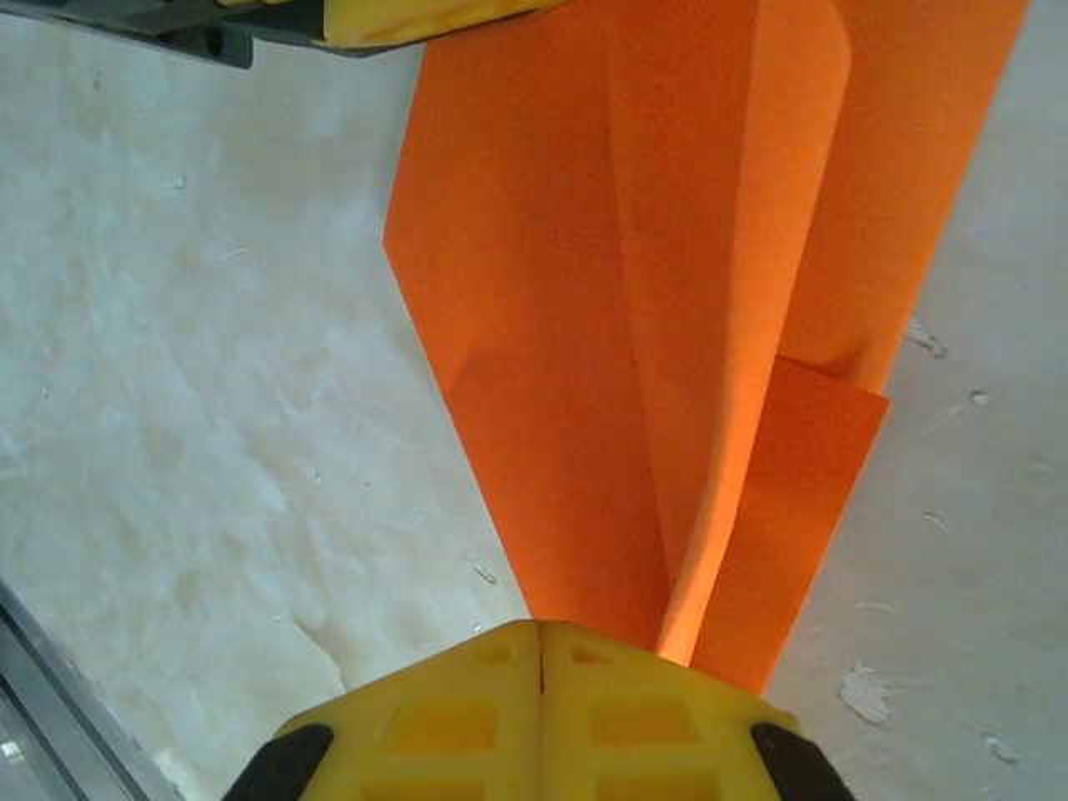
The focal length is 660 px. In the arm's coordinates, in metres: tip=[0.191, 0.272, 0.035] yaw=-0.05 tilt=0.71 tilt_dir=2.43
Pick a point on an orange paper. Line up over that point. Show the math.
Orange paper: at (654, 199)
Where the gripper would land: (622, 602)
Offset right in the image ≈ 0.008 m
Offset up in the image ≈ 0.068 m
Image right, in the arm's axes = (cos(yaw), sin(yaw)) = (cos(-0.05), sin(-0.05)) = (0.999, -0.050)
Image up, in the arm's axes = (-sin(yaw), cos(yaw)) = (0.050, 0.999)
Move = offset right * image right + offset up * image up = 0.008 * (0.999, -0.050) + 0.068 * (0.050, 0.999) = (0.011, 0.068) m
Goal = tip + move = (0.191, 0.272) + (0.011, 0.068) = (0.202, 0.340) m
Length of the move = sqrt(0.011^2 + 0.068^2) = 0.069 m
Lined up before the move (within 0.02 m)? 0.069 >= 0.02, so no
